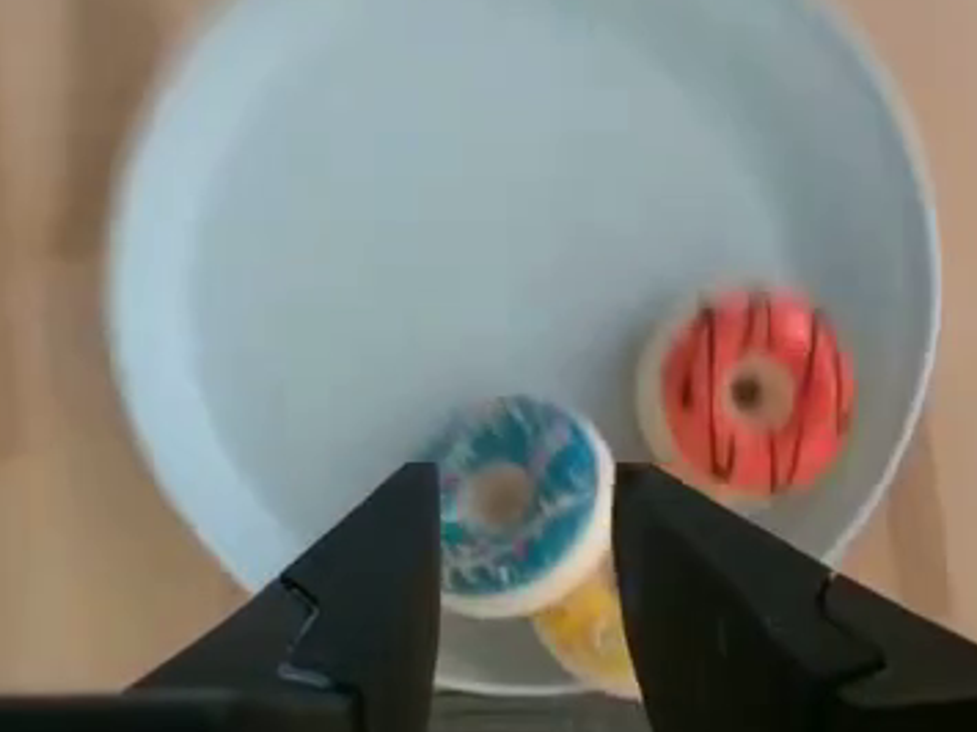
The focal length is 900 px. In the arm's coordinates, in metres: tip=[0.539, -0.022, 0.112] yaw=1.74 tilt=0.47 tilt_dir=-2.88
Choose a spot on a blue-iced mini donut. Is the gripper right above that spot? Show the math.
Blue-iced mini donut: at (518, 499)
Going straight down, the gripper lands at: (529, 491)
Error right in the picture ≈ -0.002 m
Error up in the picture ≈ -0.002 m
Picture right, in the arm's axes = (cos(yaw), sin(yaw)) = (cos(1.74), sin(1.74)) = (-0.168, 0.986)
Picture up, in the arm's axes = (-sin(yaw), cos(yaw)) = (-0.986, -0.168)
Move = error right · picture right + error up · picture up = -0.002 · (-0.168, 0.986) + (-0.002) · (-0.986, -0.168) = (0.002, -0.002) m
Goal = tip + move = (0.539, -0.022) + (0.002, -0.002) = (0.541, -0.024) m
Distance to move = √(0.002² + (-0.002)²) = 0.003 m
Lined up (within 0.02 m)? 0.003 < 0.02, so yes
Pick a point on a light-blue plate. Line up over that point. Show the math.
Light-blue plate: at (405, 196)
Going straight down, the gripper lands at: (529, 491)
Error right in the picture ≈ -0.028 m
Error up in the picture ≈ 0.071 m
Picture right, in the arm's axes = (cos(yaw), sin(yaw)) = (cos(1.74), sin(1.74)) = (-0.168, 0.986)
Picture up, in the arm's axes = (-sin(yaw), cos(yaw)) = (-0.986, -0.168)
Move = error right · picture right + error up · picture up = -0.028 · (-0.168, 0.986) + 0.071 · (-0.986, -0.168) = (-0.065, -0.040) m
Goal = tip + move = (0.539, -0.022) + (-0.065, -0.040) = (0.474, -0.062) m
Distance to move = √((-0.065)² + (-0.040)²) = 0.076 m
Lined up before moving (within 0.02 m)? 0.076 ≥ 0.02, so no
